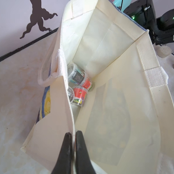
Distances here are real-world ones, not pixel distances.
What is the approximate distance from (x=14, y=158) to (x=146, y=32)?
0.511m

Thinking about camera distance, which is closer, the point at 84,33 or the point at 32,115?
the point at 84,33

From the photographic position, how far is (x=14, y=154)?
0.971 feet

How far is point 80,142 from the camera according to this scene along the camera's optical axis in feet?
0.262

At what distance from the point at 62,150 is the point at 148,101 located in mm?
211

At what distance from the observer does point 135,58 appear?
25.8cm

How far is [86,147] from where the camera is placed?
76mm

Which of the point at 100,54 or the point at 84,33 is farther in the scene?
the point at 100,54

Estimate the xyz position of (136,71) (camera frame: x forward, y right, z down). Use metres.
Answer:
(0.252, 0.114, -0.035)

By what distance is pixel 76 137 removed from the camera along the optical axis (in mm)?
85

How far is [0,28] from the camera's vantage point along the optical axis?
349 mm

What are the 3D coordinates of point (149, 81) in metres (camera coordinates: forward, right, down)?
(0.226, 0.128, -0.012)

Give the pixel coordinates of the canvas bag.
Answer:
(119, 105)

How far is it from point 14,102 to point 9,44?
0.913ft

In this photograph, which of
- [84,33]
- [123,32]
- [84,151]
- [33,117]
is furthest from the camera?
[33,117]

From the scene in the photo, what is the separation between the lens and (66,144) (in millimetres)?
76

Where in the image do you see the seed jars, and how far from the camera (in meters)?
[79,94], 0.366 meters

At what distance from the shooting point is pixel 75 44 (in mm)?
299

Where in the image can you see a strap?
[59, 63]

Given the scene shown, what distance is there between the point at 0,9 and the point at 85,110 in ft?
1.591
